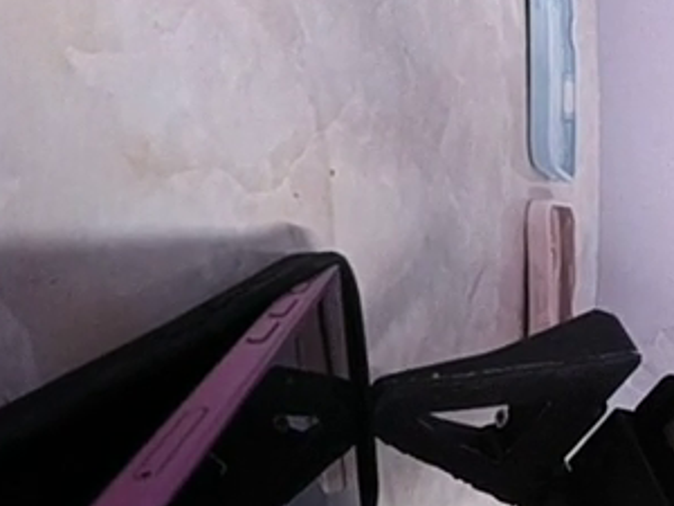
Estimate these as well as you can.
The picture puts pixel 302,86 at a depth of nineteen centimetres.
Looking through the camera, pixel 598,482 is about twenty-two centimetres away.
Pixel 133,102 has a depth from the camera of thirteen centimetres.
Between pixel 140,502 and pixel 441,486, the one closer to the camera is pixel 140,502.
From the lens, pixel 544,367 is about twenty-one centimetres away.
